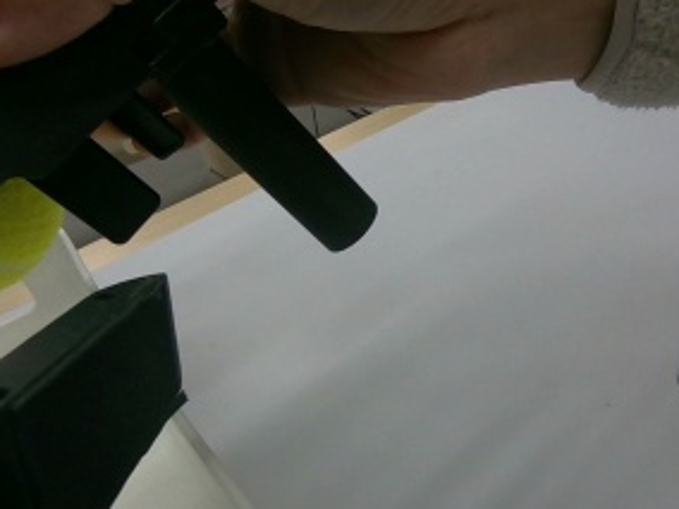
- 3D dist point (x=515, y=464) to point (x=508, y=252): 6 inches
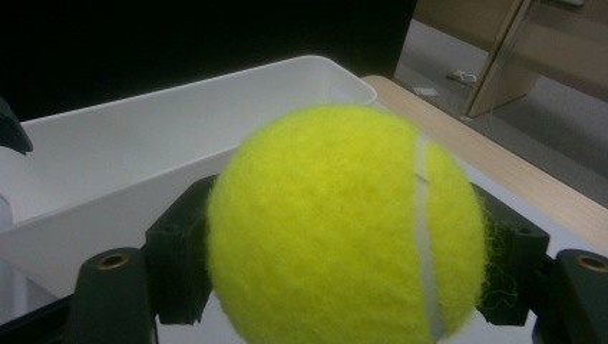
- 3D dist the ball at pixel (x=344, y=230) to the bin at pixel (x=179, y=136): 10 inches
